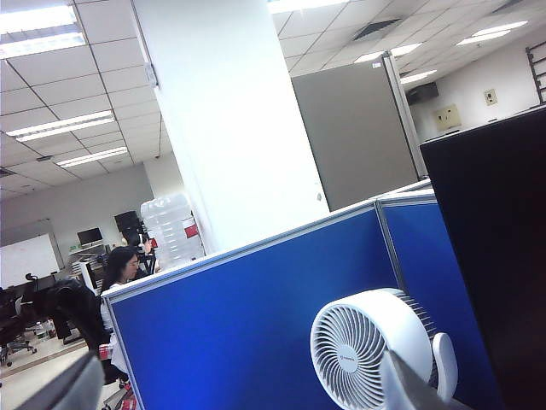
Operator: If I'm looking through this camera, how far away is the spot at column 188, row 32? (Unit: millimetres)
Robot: Approximately 2077mm.
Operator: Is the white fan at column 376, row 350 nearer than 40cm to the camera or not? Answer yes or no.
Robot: No.
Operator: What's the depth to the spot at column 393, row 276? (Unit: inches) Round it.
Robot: Approximately 35in.
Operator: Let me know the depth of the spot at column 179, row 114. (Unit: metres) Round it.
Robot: Approximately 2.00m.
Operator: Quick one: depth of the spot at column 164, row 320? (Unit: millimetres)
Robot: Approximately 720mm.
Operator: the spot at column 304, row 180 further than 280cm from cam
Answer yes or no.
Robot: No.
